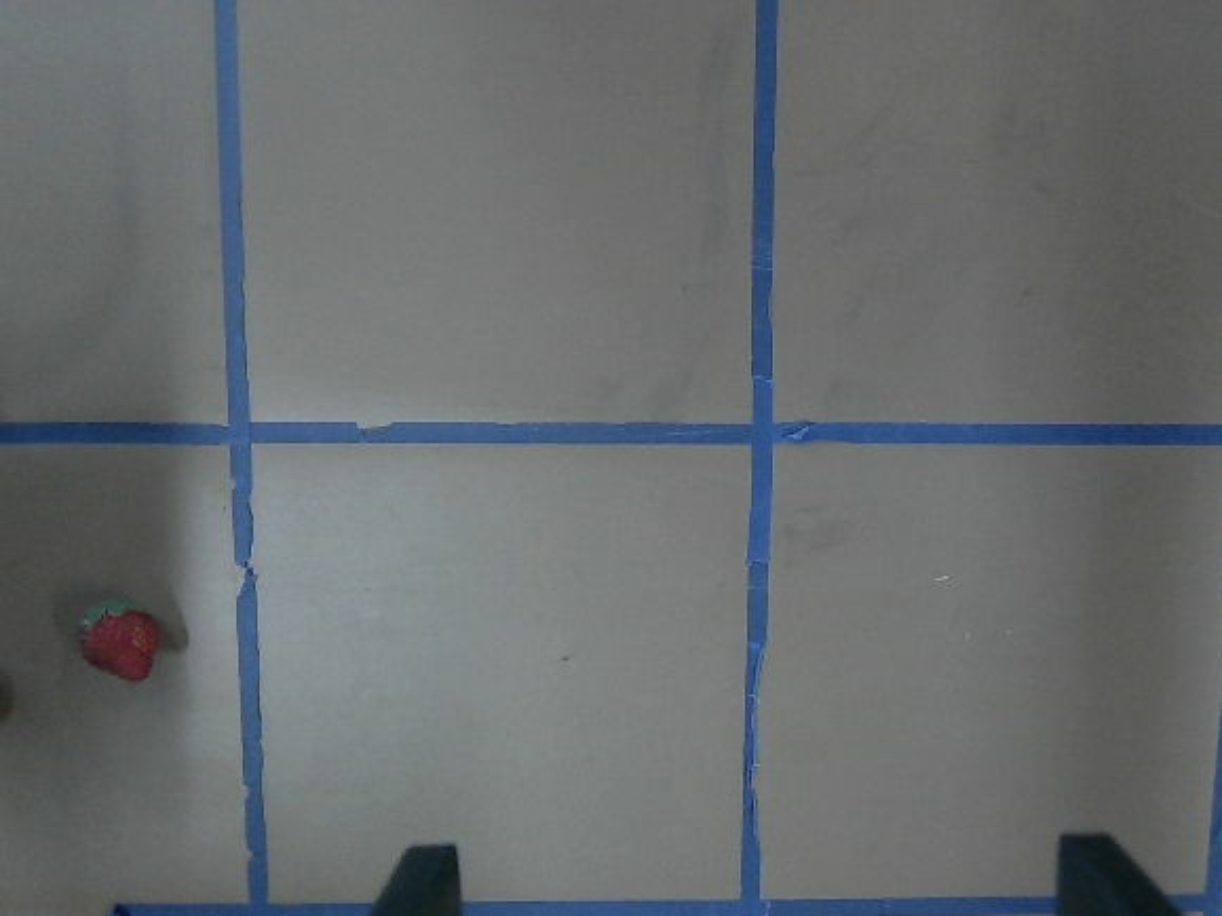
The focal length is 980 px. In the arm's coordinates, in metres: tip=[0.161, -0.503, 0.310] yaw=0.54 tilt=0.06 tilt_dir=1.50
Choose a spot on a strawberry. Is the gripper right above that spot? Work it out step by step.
Strawberry: at (119, 634)
Going straight down, the gripper lands at: (688, 596)
Error right in the picture ~ -0.254 m
Error up in the picture ~ -0.006 m
Picture right, in the arm's axes = (cos(yaw), sin(yaw)) = (cos(0.54), sin(0.54)) = (0.858, 0.514)
Picture up, in the arm's axes = (-sin(yaw), cos(yaw)) = (-0.514, 0.858)
Move = error right * picture right + error up * picture up = -0.254 * (0.858, 0.514) + (-0.006) * (-0.514, 0.858) = (-0.215, -0.136) m
Target = tip + move = (0.161, -0.503) + (-0.215, -0.136) = (-0.054, -0.639) m
Distance to move = sqrt((-0.215)**2 + (-0.136)**2) = 0.254 m
Lined up (within 0.02 m)? 0.254 >= 0.02, so no
